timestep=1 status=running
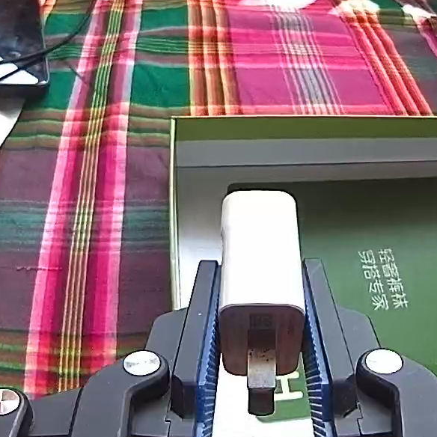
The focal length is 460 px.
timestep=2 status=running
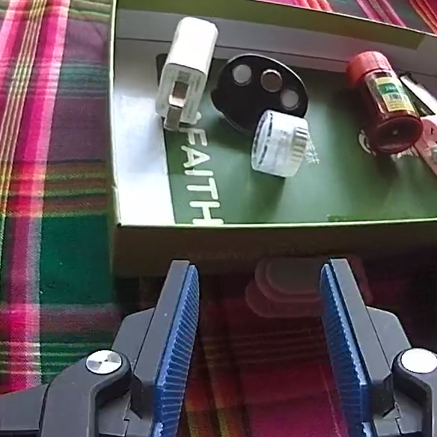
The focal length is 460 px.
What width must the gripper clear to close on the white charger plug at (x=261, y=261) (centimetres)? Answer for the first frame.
1.8 centimetres
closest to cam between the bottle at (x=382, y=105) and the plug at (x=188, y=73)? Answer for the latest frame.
The plug
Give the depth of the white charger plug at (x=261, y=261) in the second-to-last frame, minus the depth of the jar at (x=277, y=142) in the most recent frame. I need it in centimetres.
-9.1 centimetres
